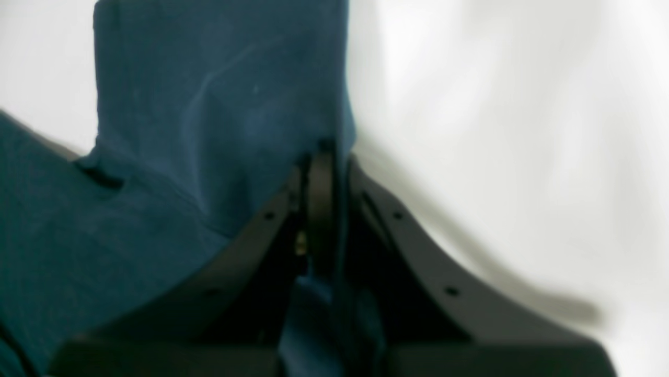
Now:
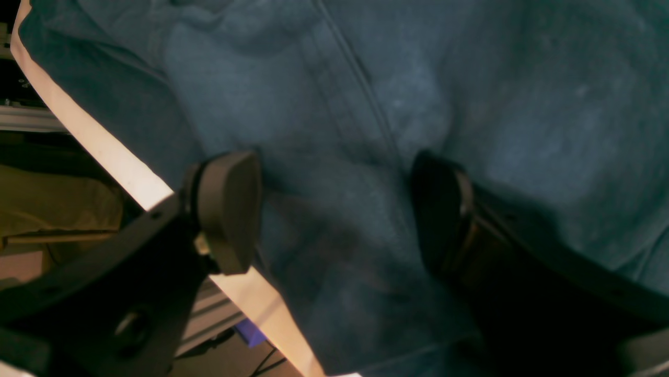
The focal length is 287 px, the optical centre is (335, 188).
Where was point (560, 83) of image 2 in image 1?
out of view
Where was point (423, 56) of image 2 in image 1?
out of view
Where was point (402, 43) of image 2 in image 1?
out of view
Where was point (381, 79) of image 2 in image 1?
out of view
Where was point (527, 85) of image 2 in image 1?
out of view
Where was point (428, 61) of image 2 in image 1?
out of view
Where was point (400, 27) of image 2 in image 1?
out of view
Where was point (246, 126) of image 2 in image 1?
out of view
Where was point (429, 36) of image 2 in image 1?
out of view
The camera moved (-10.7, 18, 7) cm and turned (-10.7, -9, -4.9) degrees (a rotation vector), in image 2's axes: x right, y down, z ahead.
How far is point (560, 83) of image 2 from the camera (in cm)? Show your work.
In image 1: out of view, so can't triangulate
Depth by eye ≈ 9.8 cm
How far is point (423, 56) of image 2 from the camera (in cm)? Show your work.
In image 1: out of view, so can't triangulate
Depth by eye ≈ 10.9 cm
